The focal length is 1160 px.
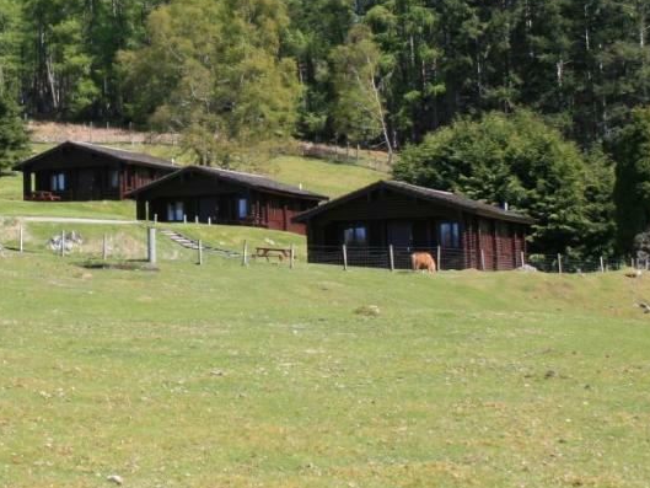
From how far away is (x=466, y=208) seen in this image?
6934 cm

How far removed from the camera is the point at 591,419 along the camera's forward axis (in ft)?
79.2

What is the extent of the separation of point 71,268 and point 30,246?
9089 mm

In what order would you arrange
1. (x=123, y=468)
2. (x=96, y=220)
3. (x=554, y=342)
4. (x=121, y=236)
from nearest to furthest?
1. (x=123, y=468)
2. (x=554, y=342)
3. (x=121, y=236)
4. (x=96, y=220)

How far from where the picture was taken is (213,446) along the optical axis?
19.6m

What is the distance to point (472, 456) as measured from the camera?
20.0m

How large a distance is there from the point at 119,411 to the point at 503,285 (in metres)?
39.9

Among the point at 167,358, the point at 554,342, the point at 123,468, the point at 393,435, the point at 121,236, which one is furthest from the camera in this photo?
the point at 121,236

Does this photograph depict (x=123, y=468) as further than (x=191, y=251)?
No

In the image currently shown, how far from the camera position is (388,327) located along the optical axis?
39.7m

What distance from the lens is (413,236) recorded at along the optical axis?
7187 centimetres

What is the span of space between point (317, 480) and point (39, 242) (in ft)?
149

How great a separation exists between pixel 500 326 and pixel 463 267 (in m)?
28.3

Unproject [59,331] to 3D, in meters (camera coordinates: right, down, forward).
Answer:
(-7.55, 2.52, 32.67)

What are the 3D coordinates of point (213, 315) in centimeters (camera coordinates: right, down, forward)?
(-384, 245, 3984)

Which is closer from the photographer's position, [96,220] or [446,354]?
[446,354]

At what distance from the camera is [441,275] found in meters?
60.5

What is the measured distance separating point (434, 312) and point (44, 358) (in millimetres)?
21260

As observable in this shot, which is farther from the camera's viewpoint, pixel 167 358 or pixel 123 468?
pixel 167 358

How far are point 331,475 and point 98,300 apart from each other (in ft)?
78.7

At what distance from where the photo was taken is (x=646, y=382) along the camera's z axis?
97.0ft

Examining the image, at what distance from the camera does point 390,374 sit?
2902 cm

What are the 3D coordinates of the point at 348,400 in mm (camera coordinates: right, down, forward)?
(444, 3260, 24927)
